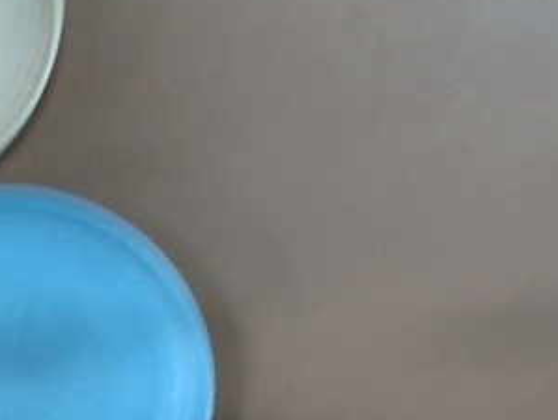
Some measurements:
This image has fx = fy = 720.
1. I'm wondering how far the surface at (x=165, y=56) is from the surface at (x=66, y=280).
Approx. 121 millimeters.
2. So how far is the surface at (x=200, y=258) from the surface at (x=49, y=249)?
Approx. 74 millimeters.
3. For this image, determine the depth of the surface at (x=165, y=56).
Approx. 366 millimeters.
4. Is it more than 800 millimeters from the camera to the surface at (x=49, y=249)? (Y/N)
N.
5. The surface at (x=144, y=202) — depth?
Approx. 372 millimeters.
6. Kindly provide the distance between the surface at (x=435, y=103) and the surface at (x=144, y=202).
Approx. 157 millimeters.
